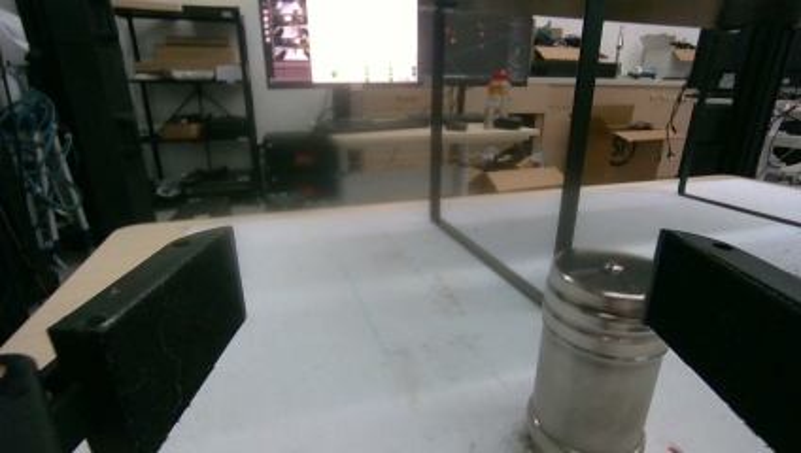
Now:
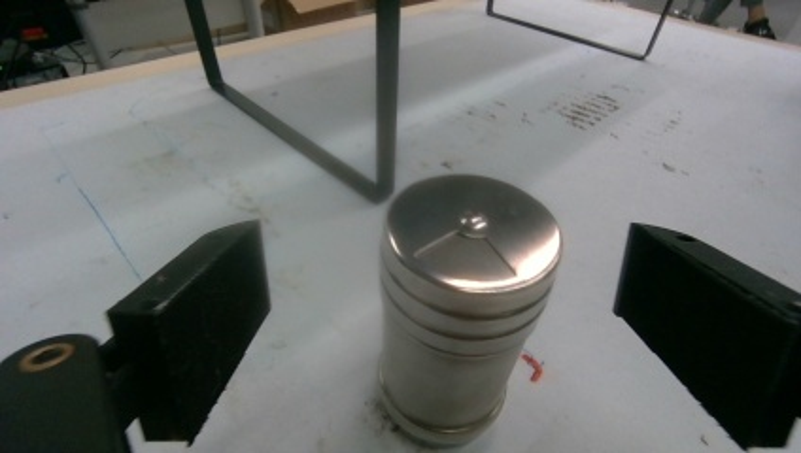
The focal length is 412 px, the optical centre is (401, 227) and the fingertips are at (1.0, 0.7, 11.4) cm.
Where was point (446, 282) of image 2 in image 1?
[590, 288]
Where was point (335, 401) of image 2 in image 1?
[488, 423]
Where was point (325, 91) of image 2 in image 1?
[515, 232]
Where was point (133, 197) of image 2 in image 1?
[370, 273]
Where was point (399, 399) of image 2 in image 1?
[545, 418]
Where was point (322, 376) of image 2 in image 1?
[481, 405]
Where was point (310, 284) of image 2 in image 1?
[484, 347]
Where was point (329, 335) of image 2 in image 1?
[492, 382]
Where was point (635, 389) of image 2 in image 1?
out of view
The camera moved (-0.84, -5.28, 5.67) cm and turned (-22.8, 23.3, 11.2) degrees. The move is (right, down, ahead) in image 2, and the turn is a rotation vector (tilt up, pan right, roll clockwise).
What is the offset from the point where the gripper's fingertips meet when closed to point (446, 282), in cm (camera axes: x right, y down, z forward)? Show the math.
Match in image 1: (590, 288)
Lens distortion: small
With the camera's turn undone = (590, 288) rotated by (22.8, -23.3, -11.2) degrees = (404, 102)
Disparity in y = 102 - 282 = -180 px
Pixels from centre = 102 - 227 = -125 px
Depth = (focal length × move down - pixels from centre × move ahead) / disparity = (412 × (-5.28) - (-125) × 5.67) / (-180) = (-2175.36 - (-708.75)) / (-180) = -1466.61 / (-180) = 8.1 cm
Right of the camera = (x - centre x) × depth / focal length = (446 - 401) × 8.1 / 412 = 0.9 cm
Down from the camera = (y - centre y) × depth / focal length = (282 - 227) × 8.1 / 412 = 1.1 cm
Offset = (right, down, depth) - fingertips = (0.9, 1.1, 8.1) - (1.0, 0.7, 11.4) = (-0.1, 0.4, -3.3) cm
Is that point where the fingertips would close? maybe
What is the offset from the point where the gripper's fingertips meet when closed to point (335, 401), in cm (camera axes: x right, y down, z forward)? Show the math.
Match in image 1: (488, 423)
Lens distortion: small
With the camera's turn undone = (488, 423) rotated by (22.8, -23.3, -11.2) degrees = (334, 242)
Disparity in y = 242 - 401 = -159 px
Pixels from centre = 242 - 227 = 15 px
Depth = (focal length × move down - pixels from centre × move ahead) / disparity = (412 × (-5.28) - 15 × 5.67) / (-159) = (-2175.36 - 85.05) / (-159) = -2260.41 / (-159) = 14.2 cm
Right of the camera = (x - centre x) × depth / focal length = (335 - 401) × 14.2 / 412 = -2.3 cm
Down from the camera = (y - centre y) × depth / focal length = (401 - 227) × 14.2 / 412 = 6.0 cm
Offset = (right, down, depth) - fingertips = (-2.3, 6.0, 14.2) - (1.0, 0.7, 11.4) = (-3.3, 5.3, 2.8) cm
Is that point where the fingertips would close? no
